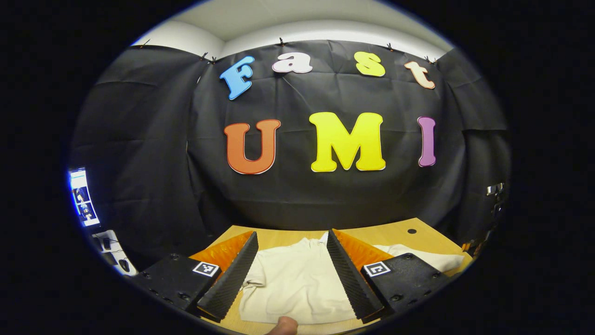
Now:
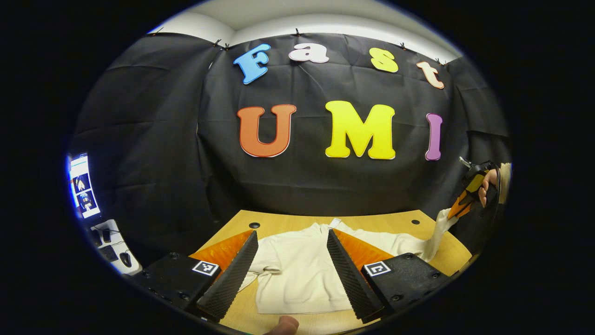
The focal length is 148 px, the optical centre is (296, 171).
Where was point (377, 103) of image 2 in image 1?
[363, 112]
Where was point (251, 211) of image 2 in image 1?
[242, 226]
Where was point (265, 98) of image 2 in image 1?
[250, 113]
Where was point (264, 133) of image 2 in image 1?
[250, 150]
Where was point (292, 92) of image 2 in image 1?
[276, 106]
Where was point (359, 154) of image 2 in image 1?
[346, 167]
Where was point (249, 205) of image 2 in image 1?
[240, 221]
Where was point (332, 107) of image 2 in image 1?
[316, 120]
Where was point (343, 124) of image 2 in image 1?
[328, 137]
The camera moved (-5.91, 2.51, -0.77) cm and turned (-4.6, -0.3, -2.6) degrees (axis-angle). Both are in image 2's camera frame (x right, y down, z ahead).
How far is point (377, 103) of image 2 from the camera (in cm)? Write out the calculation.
Match in image 1: (363, 112)
Lens distortion: too large to triangulate
Depth by eye ≈ 57.0 cm
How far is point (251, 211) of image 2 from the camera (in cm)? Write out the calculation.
Match in image 1: (242, 226)
Lens distortion: too large to triangulate
Depth by eye ≈ 81.6 cm
